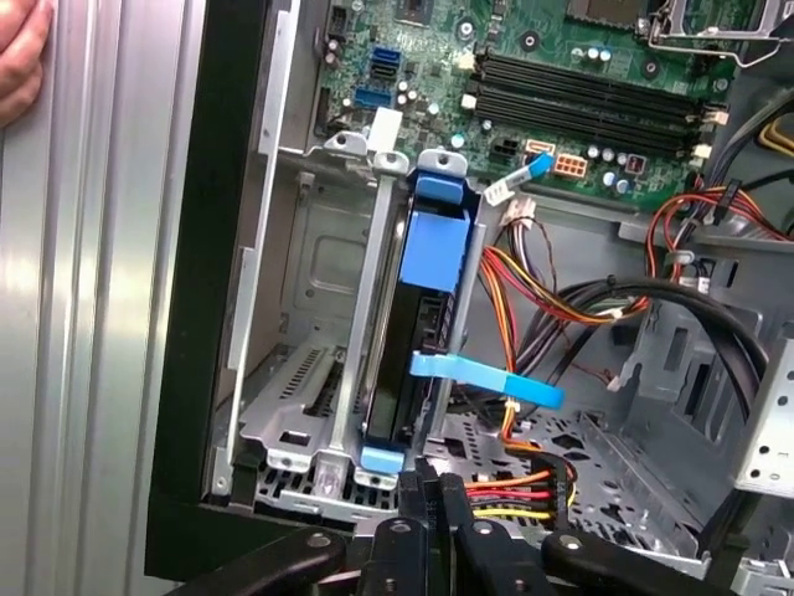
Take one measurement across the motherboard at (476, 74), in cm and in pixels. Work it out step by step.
Physical size ≈ 24.1 cm
Edge pixels: (323, 47), (726, 118)
Apparent size = √((726 − 323)² + (118 − 47)²) = 409 px
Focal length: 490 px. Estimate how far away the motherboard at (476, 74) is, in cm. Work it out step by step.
Distance from the camera = focal length × physical size ÷ apparent size = 490 × 24.1 ÷ 409 = 28.9 cm
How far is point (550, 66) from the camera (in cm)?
29.3
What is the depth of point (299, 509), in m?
0.187
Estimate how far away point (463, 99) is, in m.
0.281
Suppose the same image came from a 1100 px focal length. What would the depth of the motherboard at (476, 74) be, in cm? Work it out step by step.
Distance from the camera = focal length × physical size ÷ apparent size = 1100 × 24.1 ÷ 409 = 64.8 cm
